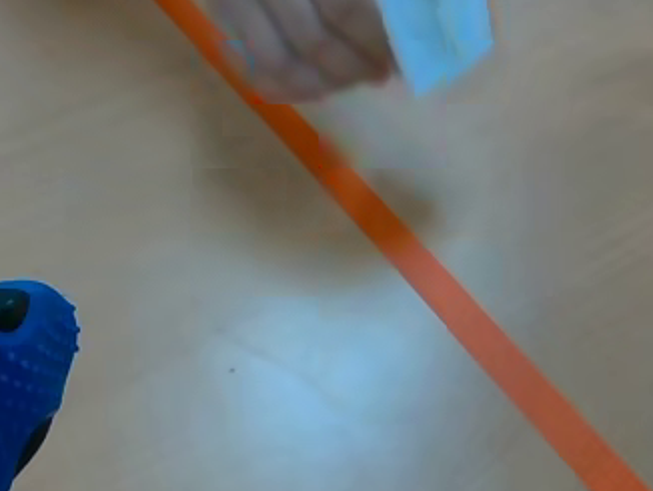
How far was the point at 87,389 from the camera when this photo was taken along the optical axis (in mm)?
320

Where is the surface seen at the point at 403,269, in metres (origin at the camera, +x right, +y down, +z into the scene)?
(0.035, 0.011, 0.362)

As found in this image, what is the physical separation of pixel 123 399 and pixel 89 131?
0.156 metres

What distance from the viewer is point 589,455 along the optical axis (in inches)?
12.18

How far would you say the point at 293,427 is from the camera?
0.313 meters

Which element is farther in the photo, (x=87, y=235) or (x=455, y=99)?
(x=455, y=99)

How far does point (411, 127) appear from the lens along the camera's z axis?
419mm

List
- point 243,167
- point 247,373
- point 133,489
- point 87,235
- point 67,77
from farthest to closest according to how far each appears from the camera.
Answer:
point 67,77
point 243,167
point 87,235
point 247,373
point 133,489

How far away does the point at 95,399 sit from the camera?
1.041ft

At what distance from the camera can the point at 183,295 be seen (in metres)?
0.349

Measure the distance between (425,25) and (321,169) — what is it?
4.08 inches

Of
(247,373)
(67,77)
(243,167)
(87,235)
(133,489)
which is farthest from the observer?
(67,77)

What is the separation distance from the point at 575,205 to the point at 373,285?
115mm

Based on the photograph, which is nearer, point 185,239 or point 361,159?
point 185,239

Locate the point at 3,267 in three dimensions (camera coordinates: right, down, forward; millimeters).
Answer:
(-146, 10, 355)

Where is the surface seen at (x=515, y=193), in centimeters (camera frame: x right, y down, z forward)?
(9.4, -2.6, 39.4)

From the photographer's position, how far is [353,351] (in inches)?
13.17

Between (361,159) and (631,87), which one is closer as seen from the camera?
(361,159)

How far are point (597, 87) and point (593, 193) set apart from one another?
8.2 centimetres

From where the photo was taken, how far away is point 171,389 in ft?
1.055

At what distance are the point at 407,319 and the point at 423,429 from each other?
0.052 meters

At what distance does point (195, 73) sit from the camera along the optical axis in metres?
0.437
